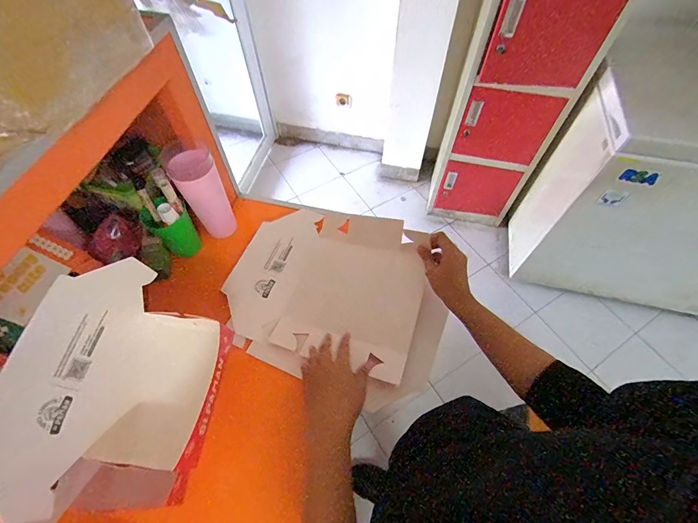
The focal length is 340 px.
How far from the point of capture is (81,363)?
0.398 metres

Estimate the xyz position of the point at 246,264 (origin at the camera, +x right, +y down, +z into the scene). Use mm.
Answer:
(-193, 6, 630)

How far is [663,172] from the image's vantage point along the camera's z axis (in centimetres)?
96.3

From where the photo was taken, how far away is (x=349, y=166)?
2019mm

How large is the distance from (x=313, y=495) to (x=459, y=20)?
1.545 meters

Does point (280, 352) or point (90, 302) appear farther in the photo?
point (280, 352)

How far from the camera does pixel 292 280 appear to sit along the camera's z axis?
25.00 inches

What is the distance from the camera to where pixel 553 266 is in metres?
1.602

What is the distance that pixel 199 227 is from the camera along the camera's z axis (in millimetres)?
668

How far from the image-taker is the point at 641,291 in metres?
1.464

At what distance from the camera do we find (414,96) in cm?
159.3

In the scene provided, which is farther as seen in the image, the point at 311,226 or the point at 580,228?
the point at 580,228

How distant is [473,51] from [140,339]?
133.3cm

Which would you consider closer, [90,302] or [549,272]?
[90,302]

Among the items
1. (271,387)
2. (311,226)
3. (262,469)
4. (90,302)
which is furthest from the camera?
(311,226)

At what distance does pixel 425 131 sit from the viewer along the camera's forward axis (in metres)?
1.714

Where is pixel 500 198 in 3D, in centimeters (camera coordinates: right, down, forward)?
(71.5, -29.6, 158.2)

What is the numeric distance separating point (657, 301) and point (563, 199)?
0.653m

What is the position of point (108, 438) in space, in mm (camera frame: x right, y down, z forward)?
(-302, 223, 423)

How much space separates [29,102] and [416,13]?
1.346 m

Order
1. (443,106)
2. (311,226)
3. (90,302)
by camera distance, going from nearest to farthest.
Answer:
(90,302) → (311,226) → (443,106)

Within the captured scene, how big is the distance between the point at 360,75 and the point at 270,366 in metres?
1.541

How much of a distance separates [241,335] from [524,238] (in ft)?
5.071
